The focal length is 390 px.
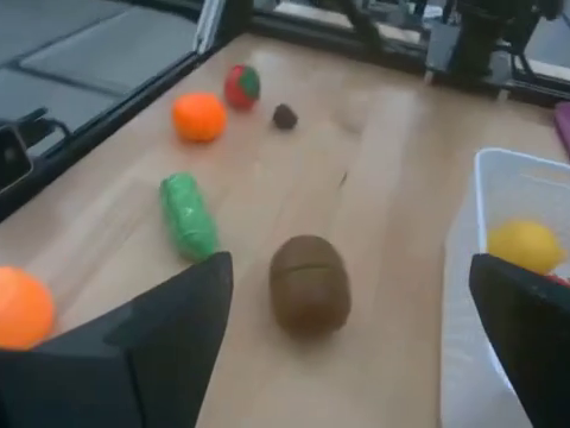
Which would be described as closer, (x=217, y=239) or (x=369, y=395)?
(x=369, y=395)

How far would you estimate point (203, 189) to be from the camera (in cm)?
34.5

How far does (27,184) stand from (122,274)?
122mm

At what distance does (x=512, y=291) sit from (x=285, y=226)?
0.246 m

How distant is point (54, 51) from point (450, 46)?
239.6cm

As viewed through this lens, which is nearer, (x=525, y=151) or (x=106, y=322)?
(x=106, y=322)

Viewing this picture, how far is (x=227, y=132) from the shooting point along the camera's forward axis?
16.19 inches

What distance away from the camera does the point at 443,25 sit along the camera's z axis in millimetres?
636

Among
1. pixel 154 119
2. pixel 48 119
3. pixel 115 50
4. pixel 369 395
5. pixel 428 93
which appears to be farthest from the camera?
pixel 115 50

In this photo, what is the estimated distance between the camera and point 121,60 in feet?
7.422

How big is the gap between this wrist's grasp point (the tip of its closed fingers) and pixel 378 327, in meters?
0.173

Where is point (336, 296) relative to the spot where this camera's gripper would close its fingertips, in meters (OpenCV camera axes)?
(0.014, 0.032, 0.122)

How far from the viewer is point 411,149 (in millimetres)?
423

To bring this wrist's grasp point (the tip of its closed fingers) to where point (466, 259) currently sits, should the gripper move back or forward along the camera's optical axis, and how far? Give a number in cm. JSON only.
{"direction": "forward", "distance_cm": 13.1}

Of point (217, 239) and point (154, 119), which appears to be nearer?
point (217, 239)

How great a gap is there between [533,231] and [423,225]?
8.7cm

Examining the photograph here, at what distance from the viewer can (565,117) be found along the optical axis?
498 mm

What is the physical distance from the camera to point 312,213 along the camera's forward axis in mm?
336

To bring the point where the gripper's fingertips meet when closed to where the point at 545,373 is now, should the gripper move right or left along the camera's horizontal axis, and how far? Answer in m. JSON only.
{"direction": "right", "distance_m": 0.034}

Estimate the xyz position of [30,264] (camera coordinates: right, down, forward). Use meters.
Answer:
(-0.176, 0.035, 0.276)

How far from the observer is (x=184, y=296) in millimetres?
82

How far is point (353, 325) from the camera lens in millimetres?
262

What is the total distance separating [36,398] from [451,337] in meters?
0.242

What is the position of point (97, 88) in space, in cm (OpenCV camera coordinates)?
(-95.5, -64.3, 201.7)

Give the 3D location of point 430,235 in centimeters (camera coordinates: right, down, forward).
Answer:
(12.7, 1.9, 32.9)

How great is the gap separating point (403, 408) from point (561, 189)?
19.9cm

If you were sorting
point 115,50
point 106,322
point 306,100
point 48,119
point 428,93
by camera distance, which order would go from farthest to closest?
point 115,50 → point 428,93 → point 306,100 → point 48,119 → point 106,322
